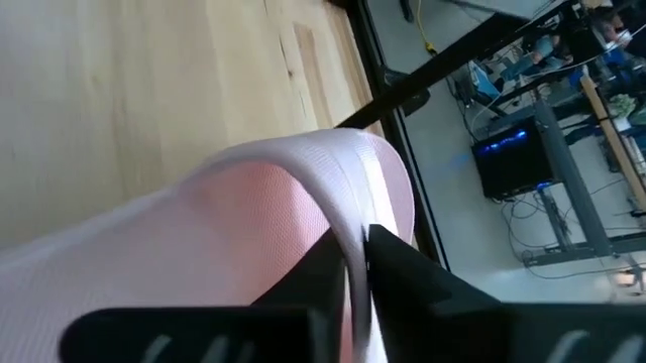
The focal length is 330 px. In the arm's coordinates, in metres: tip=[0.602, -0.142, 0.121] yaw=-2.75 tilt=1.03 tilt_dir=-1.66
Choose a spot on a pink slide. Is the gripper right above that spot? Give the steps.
Pink slide: pixel (203, 242)
Where the gripper would land: (254, 277)
Error right in the image ~ -0.023 m
Error up in the image ~ 0.017 m
Image right, in the arm's axes = (cos(yaw), sin(yaw)) = (cos(-2.75), sin(-2.75)) = (-0.924, -0.382)
Image up, in the arm's axes = (-sin(yaw), cos(yaw)) = (0.382, -0.924)
Move = error right * image right + error up * image up = -0.023 * (-0.924, -0.382) + 0.017 * (0.382, -0.924) = (0.028, -0.007) m
Target = tip + move = (0.602, -0.142) + (0.028, -0.007) = (0.630, -0.149) m
Length of the move = sqrt(0.028**2 + (-0.007)**2) = 0.029 m
Lined up (within 0.02 m)? 0.029 >= 0.02, so no
